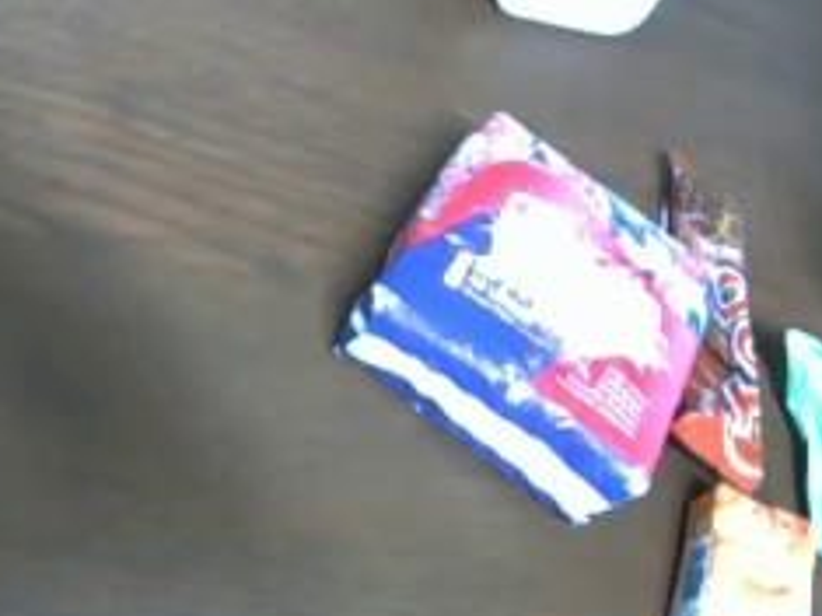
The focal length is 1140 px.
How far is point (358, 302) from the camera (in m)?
0.485
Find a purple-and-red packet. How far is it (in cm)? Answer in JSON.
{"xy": [533, 306], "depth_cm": 46.4}
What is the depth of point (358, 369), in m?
0.476
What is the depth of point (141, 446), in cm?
43.1
